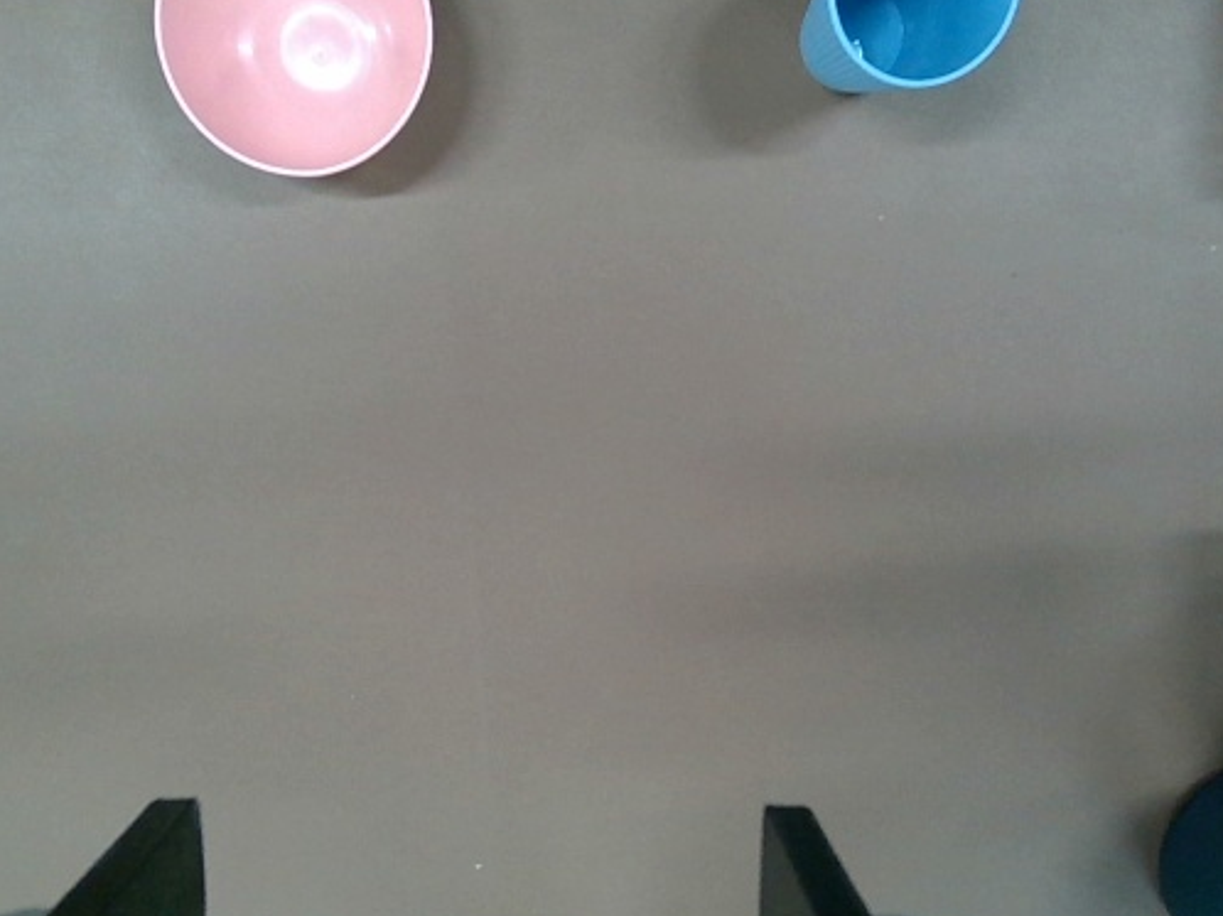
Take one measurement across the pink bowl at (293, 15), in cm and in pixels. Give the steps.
Physical span ~ 13.6 cm
Edges: (155, 31), (430, 31)
Span in pixels = 430 - 155 = 275 px
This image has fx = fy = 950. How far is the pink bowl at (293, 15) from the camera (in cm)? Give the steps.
Distance = focal length * physical span / span in pixels = 950 * 13.6 / 275 = 47.0 cm
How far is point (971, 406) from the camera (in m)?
0.556
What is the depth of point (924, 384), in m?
0.554
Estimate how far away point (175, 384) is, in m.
0.558
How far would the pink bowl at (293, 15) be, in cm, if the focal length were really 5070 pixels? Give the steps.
Distance = focal length * physical span / span in pixels = 5070 * 13.6 / 275 = 250.7 cm
